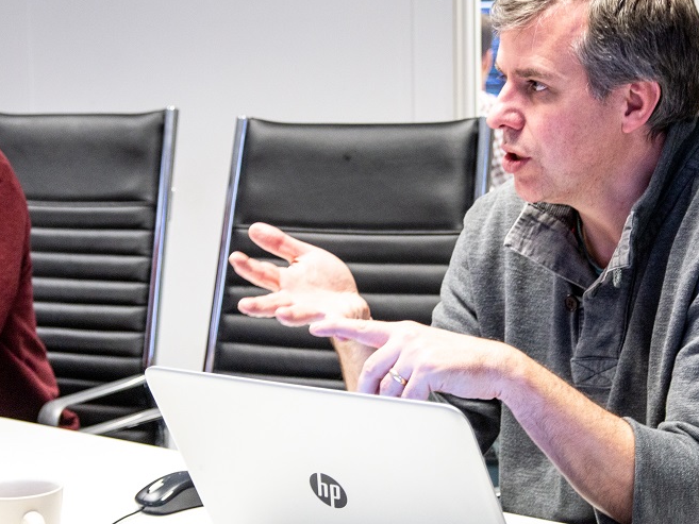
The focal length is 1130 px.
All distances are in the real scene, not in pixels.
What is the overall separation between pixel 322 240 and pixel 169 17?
190 centimetres

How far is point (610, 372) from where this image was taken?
1.36 metres

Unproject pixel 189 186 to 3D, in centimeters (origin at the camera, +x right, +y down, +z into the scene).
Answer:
(-53, -25, 371)

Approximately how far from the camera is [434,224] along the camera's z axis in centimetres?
193

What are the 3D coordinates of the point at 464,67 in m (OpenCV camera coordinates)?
(0.34, -0.57, 3.31)

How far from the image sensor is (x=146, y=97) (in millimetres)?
3740

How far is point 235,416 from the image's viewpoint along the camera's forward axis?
993 millimetres

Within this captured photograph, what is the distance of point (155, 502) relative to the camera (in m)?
1.28

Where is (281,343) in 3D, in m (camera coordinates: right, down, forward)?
(-0.12, 0.15, 2.06)

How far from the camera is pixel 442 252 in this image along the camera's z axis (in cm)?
192

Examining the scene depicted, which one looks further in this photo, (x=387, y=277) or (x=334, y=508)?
(x=387, y=277)

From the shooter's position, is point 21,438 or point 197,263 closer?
point 21,438

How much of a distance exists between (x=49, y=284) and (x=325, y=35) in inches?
56.1

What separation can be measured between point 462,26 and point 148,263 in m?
1.44

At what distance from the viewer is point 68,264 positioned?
2.33m

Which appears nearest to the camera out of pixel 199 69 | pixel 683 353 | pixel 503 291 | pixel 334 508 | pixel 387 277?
pixel 334 508

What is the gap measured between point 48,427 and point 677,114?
0.99m

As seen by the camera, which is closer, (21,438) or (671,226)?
(671,226)

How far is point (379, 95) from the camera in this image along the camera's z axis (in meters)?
3.40

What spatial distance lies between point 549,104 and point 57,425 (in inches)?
44.0

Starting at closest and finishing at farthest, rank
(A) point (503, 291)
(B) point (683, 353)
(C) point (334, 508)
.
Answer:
(C) point (334, 508) < (B) point (683, 353) < (A) point (503, 291)

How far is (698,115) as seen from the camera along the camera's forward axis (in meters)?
1.39

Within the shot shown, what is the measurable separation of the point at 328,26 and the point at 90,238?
141 cm
